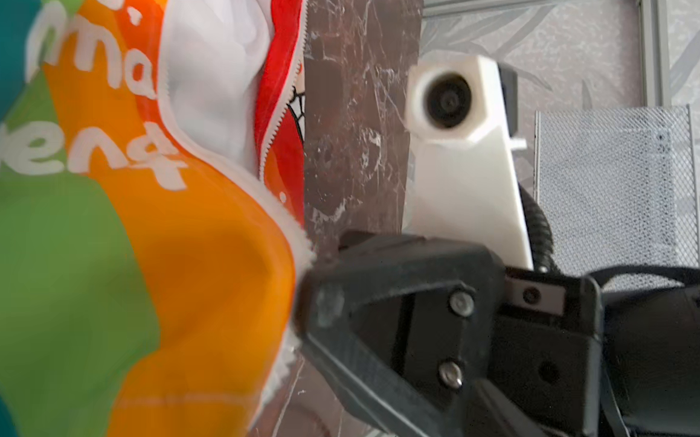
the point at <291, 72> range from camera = 28.6cm.
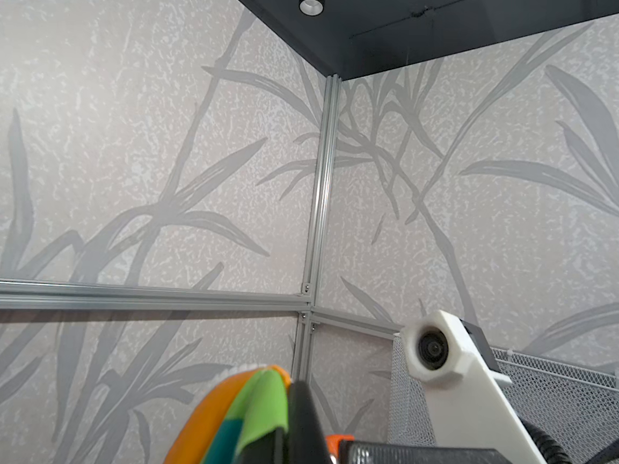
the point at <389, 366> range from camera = 79.2cm.
